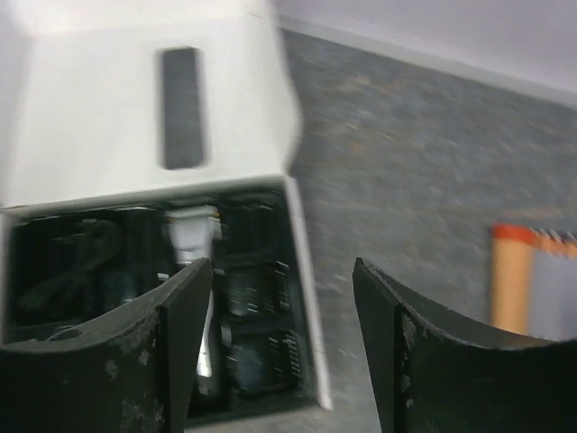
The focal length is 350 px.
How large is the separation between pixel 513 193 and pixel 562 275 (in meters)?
0.101

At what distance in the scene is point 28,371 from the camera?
1.78 inches

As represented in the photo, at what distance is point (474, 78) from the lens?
0.442 meters

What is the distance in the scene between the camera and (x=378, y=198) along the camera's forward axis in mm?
397

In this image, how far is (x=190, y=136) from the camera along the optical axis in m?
0.345

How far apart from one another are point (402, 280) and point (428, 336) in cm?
31.9

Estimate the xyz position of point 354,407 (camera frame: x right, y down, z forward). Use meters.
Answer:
(0.066, 0.185, 0.342)

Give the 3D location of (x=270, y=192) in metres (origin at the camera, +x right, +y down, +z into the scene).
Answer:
(-0.016, -0.024, 0.338)

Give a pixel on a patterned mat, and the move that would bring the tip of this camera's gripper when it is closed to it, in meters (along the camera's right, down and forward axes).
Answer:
(523, 280), offset (0.248, 0.045, 0.214)

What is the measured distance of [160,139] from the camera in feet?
1.123

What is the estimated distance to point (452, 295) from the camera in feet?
1.223

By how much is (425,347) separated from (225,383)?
26.9 centimetres

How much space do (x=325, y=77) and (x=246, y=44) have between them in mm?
107

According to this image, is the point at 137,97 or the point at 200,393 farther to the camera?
the point at 137,97

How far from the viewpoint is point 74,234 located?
0.336 metres

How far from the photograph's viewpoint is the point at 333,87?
43.1 centimetres

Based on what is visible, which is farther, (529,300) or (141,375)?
(529,300)

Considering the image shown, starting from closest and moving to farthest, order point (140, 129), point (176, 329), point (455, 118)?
point (176, 329), point (140, 129), point (455, 118)
